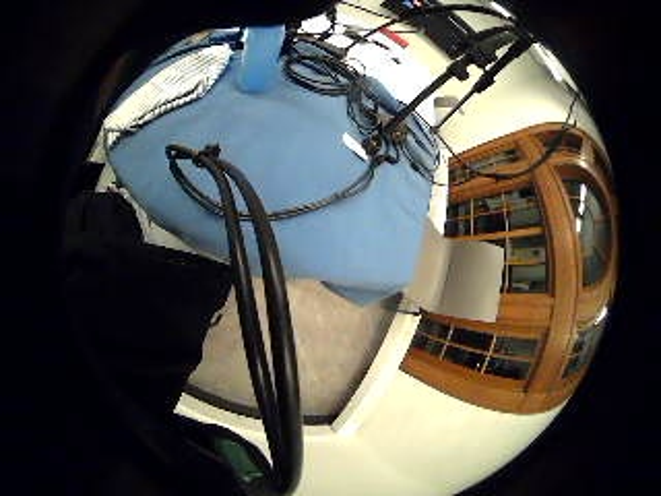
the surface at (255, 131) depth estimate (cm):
16.7
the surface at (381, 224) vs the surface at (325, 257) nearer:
surface at (325, 257)
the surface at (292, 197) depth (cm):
18.5
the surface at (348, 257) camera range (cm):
22.2
